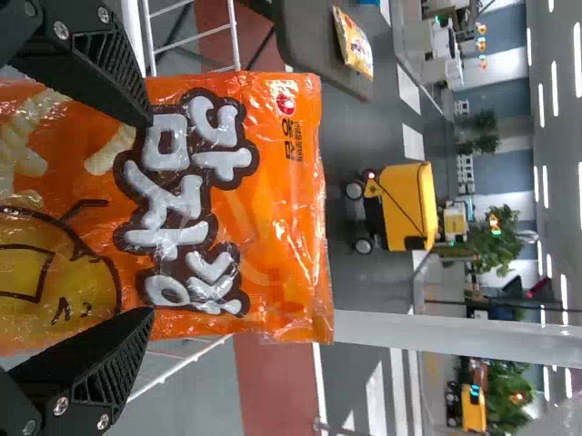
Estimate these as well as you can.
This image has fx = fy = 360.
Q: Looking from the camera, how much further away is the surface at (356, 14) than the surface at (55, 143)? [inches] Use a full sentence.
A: Along the optical axis, the surface at (356, 14) is offset behind the surface at (55, 143) by 48.4 in.
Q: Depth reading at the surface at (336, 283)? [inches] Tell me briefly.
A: The camera depth at the surface at (336, 283) is 118.7 in.
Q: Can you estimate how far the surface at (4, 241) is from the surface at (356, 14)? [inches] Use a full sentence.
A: The vector from the surface at (356, 14) to the surface at (4, 241) has a length of 60.0 in.
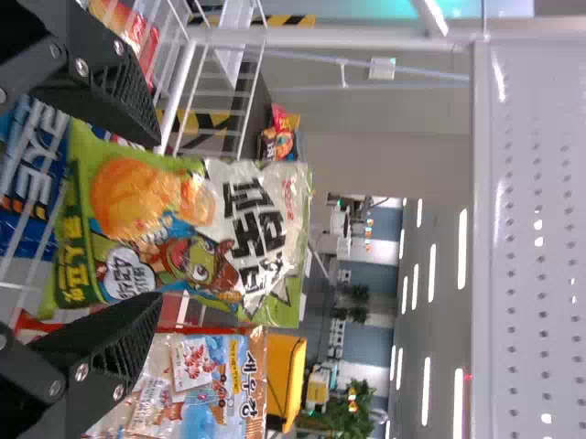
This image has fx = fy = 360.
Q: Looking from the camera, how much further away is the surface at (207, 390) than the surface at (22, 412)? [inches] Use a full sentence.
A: Along the optical axis, the surface at (207, 390) is offset behind the surface at (22, 412) by 7.9 in.
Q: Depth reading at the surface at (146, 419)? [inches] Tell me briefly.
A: The camera depth at the surface at (146, 419) is 10.4 in.
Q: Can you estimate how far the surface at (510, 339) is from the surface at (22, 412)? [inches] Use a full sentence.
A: The vector from the surface at (22, 412) to the surface at (510, 339) has a length of 13.0 in.
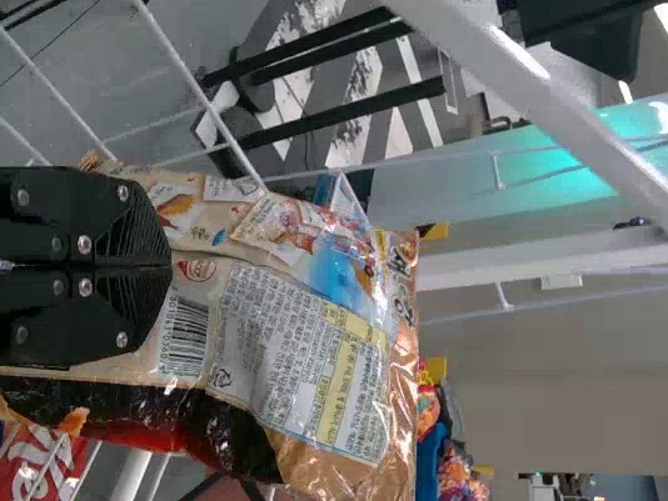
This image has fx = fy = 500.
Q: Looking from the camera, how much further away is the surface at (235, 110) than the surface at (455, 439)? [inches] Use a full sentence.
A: Along the optical axis, the surface at (235, 110) is offset behind the surface at (455, 439) by 32.6 in.
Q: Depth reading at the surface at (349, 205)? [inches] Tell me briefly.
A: The camera depth at the surface at (349, 205) is 74.2 in.
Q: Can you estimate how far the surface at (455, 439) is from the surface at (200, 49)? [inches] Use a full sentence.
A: The vector from the surface at (200, 49) to the surface at (455, 439) has a length of 69.8 in.
